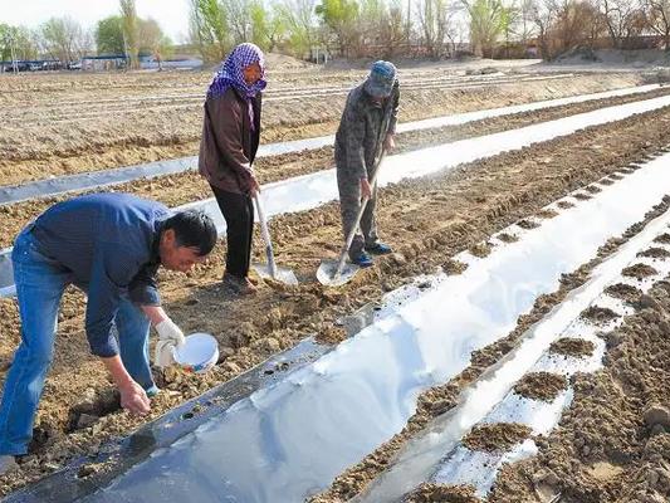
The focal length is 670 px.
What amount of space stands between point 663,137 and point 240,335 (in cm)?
870

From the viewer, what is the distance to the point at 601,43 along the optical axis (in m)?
39.4

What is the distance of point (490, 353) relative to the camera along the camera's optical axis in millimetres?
3671

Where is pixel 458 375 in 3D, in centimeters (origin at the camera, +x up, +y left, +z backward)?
(-65, -65, -352)

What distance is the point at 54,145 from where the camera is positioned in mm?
8980

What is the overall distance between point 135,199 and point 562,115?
1290 centimetres

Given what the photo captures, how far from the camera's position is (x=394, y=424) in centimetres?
309

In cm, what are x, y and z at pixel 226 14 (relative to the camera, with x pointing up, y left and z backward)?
(1962, 895, -5548)

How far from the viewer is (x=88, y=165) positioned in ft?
28.3

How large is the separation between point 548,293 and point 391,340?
142cm

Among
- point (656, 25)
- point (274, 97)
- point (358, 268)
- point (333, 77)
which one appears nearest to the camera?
point (358, 268)

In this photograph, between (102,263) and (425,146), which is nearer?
(102,263)

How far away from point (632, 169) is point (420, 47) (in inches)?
1674

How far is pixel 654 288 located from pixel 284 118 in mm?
8834

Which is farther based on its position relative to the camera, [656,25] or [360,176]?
[656,25]

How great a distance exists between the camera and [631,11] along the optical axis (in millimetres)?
38452

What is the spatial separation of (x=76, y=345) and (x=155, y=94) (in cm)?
1477

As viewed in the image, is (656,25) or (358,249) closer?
(358,249)

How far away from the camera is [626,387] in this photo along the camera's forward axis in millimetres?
3307

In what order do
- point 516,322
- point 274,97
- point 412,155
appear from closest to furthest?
point 516,322, point 412,155, point 274,97

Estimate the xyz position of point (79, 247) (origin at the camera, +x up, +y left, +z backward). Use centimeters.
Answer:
(2, 93, -245)

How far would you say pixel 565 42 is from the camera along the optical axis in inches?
1596

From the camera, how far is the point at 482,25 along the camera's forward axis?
48177mm
